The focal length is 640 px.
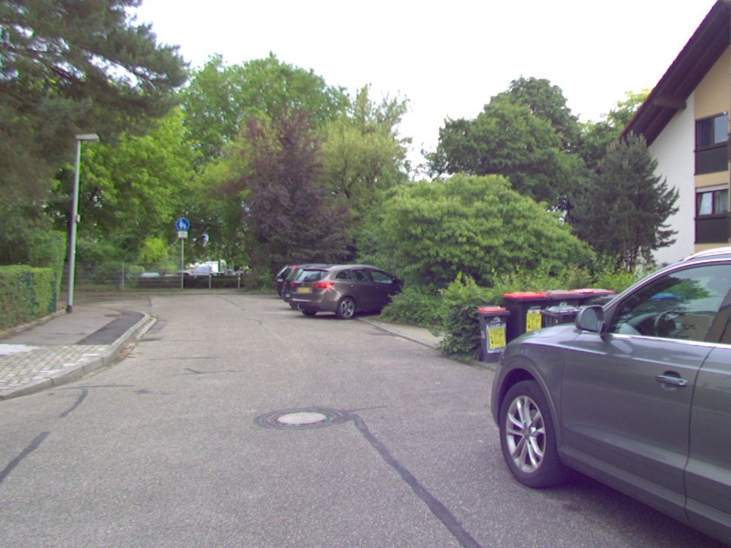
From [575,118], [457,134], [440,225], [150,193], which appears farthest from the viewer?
[575,118]

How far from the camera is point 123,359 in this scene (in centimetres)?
1124

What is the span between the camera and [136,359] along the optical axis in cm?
1105

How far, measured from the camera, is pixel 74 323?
15.7m

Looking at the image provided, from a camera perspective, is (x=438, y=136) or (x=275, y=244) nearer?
(x=275, y=244)

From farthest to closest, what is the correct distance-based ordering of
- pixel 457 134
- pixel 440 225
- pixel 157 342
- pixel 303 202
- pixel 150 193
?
pixel 457 134
pixel 303 202
pixel 150 193
pixel 440 225
pixel 157 342

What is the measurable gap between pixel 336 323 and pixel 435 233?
356 cm

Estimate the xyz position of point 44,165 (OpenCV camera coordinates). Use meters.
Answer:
(-8.95, -2.99, 19.08)

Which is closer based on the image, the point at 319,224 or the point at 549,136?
the point at 319,224

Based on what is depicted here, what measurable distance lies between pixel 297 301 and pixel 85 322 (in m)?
5.22

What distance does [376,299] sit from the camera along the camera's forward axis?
18889 mm

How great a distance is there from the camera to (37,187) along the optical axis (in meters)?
18.4

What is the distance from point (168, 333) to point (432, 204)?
24.4 feet

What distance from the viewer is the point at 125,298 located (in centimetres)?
2879

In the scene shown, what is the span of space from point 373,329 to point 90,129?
401 inches

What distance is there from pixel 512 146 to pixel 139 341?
997 inches

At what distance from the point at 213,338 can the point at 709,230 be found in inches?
778

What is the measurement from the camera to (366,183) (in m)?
40.2

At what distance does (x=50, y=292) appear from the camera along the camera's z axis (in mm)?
15873

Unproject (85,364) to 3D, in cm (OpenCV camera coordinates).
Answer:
(-397, 124, 975)

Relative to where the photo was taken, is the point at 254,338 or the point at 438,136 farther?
the point at 438,136

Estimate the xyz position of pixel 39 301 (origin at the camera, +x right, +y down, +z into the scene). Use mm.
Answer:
(-7030, 547, 14858)

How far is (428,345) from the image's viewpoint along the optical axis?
40.8ft
